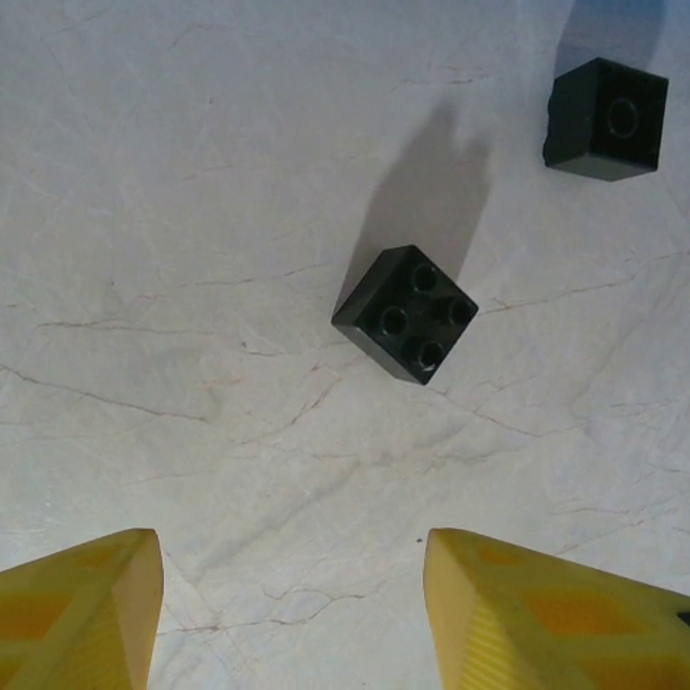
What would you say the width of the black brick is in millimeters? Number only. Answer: 36
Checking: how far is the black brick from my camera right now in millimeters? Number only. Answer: 171
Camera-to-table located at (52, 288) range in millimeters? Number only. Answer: 159
